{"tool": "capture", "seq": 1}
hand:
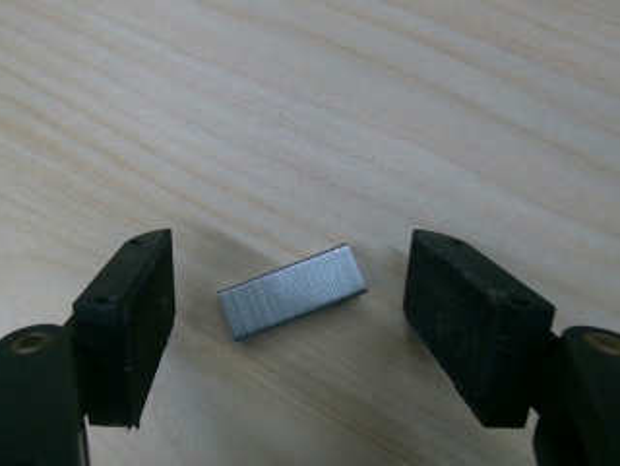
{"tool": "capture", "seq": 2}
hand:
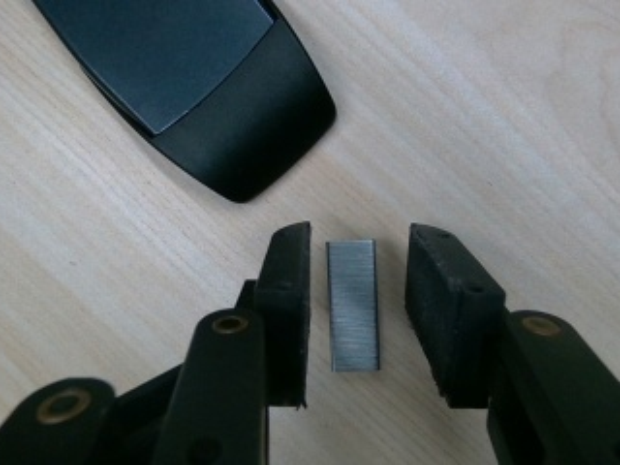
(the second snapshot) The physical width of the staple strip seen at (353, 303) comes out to 1.1cm.
